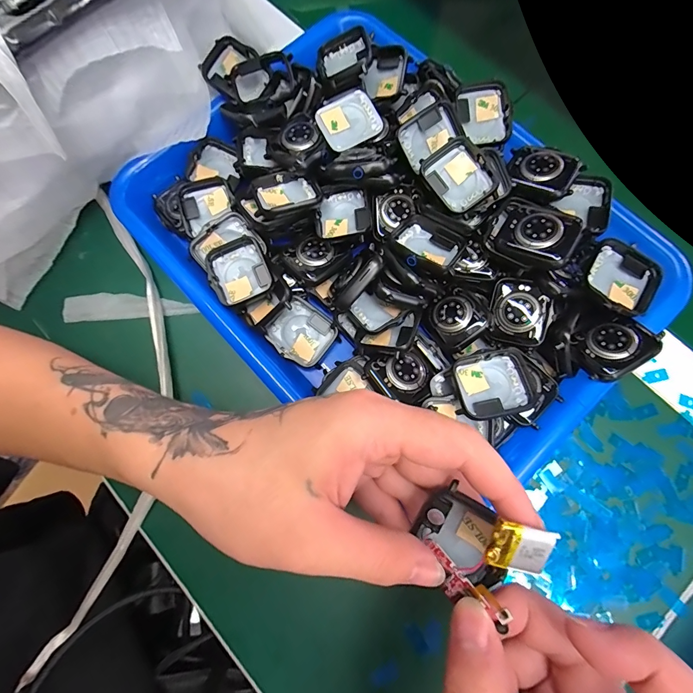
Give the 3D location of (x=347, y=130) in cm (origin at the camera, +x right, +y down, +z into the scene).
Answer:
(0.1, -14.5, 23.8)

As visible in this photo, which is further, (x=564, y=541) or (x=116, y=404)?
(x=564, y=541)

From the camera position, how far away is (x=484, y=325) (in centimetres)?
22.1

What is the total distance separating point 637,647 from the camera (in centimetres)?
11.3

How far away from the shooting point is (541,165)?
0.22m

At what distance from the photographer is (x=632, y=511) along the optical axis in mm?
222

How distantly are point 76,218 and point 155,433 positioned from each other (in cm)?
21.3

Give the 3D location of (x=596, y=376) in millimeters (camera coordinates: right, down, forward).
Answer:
(146, 17, 206)

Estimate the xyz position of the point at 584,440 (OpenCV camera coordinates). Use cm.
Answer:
(15.6, 6.1, 23.2)

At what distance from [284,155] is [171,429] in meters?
0.19

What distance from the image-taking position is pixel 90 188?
26.6cm

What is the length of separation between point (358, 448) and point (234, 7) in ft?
1.41

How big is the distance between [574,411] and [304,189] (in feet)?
0.73

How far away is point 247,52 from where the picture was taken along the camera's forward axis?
254mm

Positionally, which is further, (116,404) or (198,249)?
(198,249)

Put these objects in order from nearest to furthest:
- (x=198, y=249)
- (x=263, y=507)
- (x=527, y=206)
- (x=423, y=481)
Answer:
(x=263, y=507), (x=423, y=481), (x=527, y=206), (x=198, y=249)

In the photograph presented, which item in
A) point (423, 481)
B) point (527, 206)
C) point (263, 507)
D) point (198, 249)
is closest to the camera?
point (263, 507)

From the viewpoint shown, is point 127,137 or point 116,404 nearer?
point 116,404

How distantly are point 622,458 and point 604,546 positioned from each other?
0.06 m

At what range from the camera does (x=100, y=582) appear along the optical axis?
231 mm

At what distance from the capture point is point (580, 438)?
0.23 m

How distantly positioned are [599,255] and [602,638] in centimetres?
19.4

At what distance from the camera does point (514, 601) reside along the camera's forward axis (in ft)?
0.47
